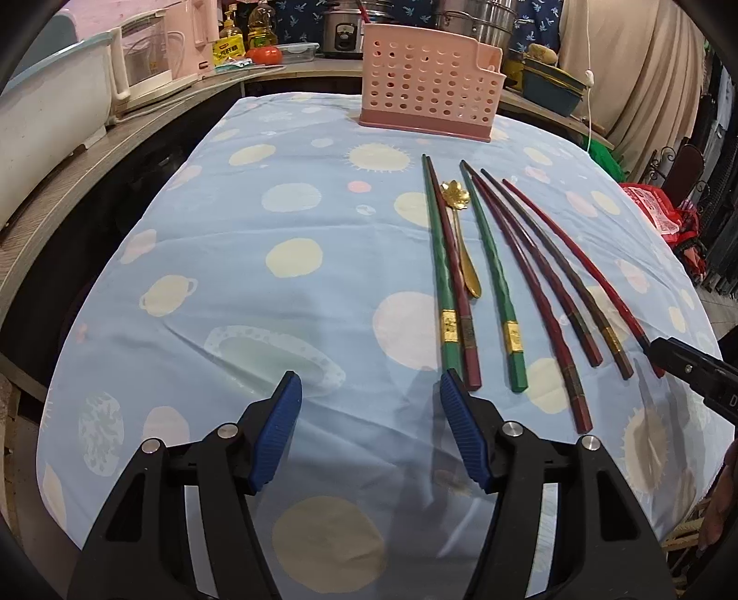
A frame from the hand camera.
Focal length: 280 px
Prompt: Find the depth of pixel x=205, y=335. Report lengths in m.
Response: 0.132 m

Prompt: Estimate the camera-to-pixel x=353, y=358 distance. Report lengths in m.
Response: 0.132 m

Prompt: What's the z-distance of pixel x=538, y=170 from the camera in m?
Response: 0.289 m

